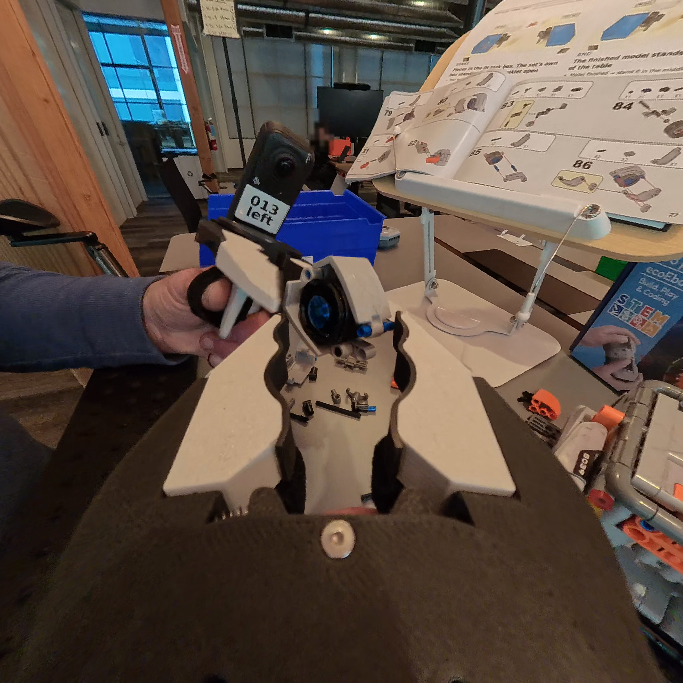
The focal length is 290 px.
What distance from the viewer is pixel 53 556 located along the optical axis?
170 millimetres

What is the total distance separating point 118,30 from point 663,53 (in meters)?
6.711

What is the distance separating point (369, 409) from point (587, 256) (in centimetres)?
212.3

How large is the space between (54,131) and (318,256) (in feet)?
1.702

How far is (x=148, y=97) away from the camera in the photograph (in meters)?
4.580

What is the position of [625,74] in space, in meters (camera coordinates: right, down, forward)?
(0.245, -0.230, 0.247)

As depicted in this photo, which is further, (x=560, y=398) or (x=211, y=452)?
(x=560, y=398)

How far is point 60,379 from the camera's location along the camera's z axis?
1.722 metres

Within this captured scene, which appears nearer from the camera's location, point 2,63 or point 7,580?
point 7,580

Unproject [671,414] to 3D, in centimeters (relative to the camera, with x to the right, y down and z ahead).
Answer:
(16.6, 3.7, 14.4)

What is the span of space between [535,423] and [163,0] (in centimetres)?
529.0

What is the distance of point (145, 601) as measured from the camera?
0.042 meters

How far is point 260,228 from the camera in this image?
0.259 m

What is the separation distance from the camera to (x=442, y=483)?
0.064m

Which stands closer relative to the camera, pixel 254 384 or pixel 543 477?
pixel 543 477

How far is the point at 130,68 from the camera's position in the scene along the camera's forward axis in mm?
4353

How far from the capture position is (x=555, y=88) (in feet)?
0.886
